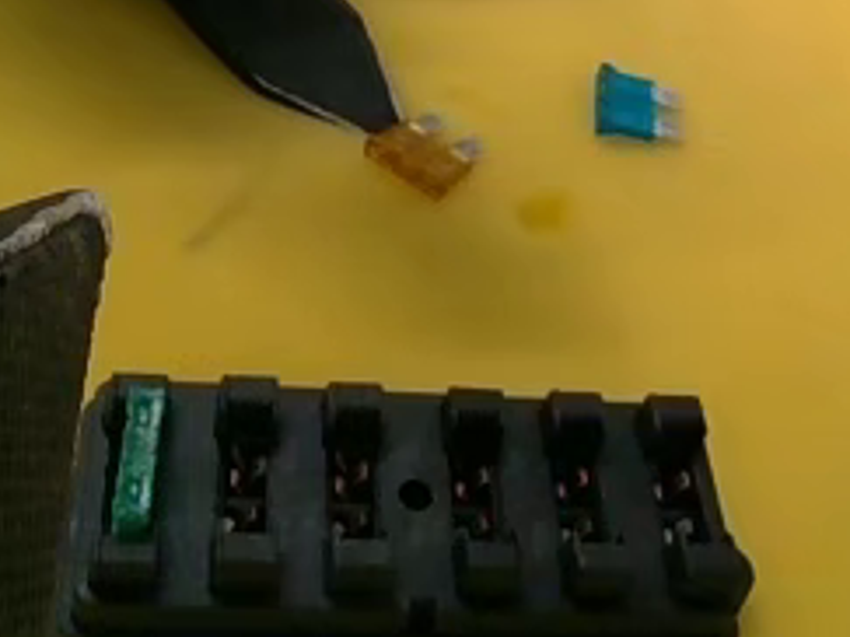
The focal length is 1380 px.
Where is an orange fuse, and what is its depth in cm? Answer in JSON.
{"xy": [421, 155], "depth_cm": 27.2}
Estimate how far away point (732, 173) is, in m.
0.287
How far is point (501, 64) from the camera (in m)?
0.299
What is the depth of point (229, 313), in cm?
24.0
